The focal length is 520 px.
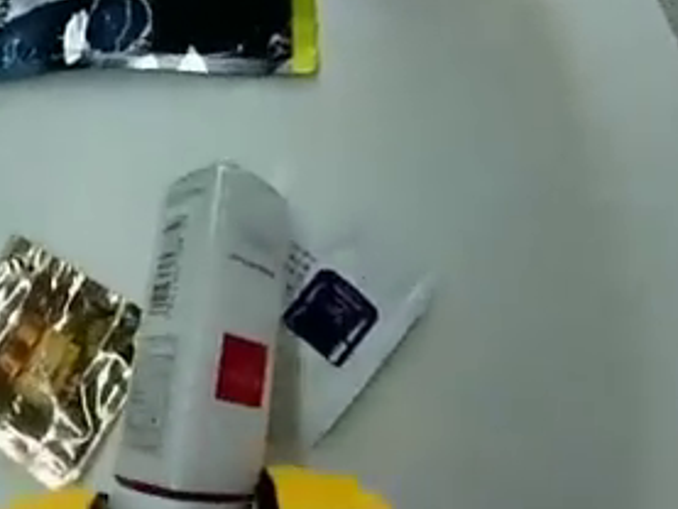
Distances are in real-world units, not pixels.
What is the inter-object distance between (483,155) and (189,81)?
10.7 centimetres

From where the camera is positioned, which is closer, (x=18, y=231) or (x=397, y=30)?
(x=18, y=231)

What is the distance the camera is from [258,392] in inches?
4.78

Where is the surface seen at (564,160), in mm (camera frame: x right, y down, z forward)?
(87, -33, 180)

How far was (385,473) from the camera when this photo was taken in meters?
0.14

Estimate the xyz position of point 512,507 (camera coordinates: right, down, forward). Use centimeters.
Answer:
(6.1, 7.8, 14.5)

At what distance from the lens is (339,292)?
15.5 cm

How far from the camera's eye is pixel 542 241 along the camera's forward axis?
170 millimetres

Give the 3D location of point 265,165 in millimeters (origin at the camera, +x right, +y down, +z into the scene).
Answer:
(-23, -29, 164)

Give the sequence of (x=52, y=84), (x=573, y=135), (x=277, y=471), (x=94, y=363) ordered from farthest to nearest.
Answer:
(x=573, y=135) → (x=52, y=84) → (x=94, y=363) → (x=277, y=471)

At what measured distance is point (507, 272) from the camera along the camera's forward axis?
0.17 metres

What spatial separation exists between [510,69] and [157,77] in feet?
0.44

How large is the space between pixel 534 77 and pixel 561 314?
9.1cm

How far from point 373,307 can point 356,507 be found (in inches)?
2.92

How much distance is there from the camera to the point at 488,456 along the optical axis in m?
0.15

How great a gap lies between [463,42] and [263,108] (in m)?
0.09

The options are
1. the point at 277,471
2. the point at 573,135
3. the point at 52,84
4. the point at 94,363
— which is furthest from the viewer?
the point at 573,135

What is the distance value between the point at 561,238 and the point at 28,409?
18.5 cm

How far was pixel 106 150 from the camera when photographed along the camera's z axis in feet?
0.52

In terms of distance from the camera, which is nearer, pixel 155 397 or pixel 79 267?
pixel 155 397

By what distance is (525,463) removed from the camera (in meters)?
0.15

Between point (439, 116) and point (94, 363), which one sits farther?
point (439, 116)

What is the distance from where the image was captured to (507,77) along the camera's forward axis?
0.19 m
